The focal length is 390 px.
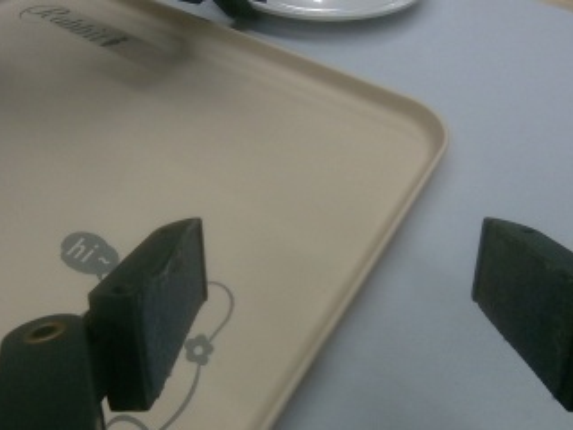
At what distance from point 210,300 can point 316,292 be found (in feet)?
0.155

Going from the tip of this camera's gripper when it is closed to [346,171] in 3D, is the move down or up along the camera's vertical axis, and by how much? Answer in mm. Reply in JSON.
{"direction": "up", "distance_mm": 31}

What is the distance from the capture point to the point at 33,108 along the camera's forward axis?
0.249 m

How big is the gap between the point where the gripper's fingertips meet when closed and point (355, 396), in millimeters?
77

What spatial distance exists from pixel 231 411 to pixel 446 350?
0.300 ft

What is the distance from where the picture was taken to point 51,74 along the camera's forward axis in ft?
0.886

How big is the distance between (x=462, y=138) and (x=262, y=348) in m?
0.176

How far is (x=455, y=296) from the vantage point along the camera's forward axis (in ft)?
0.579

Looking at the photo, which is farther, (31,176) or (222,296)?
(31,176)

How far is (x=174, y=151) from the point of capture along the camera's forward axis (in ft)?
0.750

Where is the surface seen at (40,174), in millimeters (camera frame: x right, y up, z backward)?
(-134, 22, -217)

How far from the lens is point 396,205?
204mm

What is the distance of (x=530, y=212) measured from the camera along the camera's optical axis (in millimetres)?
205

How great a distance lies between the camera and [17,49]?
287 millimetres

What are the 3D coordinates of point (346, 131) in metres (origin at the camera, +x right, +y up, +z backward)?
(0.037, 0.051, -0.239)

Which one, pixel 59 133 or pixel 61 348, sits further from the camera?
pixel 59 133

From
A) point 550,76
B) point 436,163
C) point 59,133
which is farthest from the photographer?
point 550,76

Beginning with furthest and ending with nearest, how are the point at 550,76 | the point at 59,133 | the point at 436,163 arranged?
1. the point at 550,76
2. the point at 59,133
3. the point at 436,163

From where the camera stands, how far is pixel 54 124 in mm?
241

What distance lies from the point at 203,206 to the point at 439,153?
134 mm

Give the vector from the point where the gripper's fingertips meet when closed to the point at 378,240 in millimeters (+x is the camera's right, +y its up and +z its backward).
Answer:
(32, -6, -78)

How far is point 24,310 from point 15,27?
246mm

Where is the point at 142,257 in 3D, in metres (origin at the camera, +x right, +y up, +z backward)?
(-0.028, -0.008, -0.077)

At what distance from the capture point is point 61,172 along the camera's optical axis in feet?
0.714

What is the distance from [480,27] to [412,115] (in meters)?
0.149

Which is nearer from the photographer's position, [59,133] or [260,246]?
[260,246]

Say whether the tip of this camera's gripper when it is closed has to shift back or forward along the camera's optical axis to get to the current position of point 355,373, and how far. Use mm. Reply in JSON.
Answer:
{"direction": "forward", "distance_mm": 45}
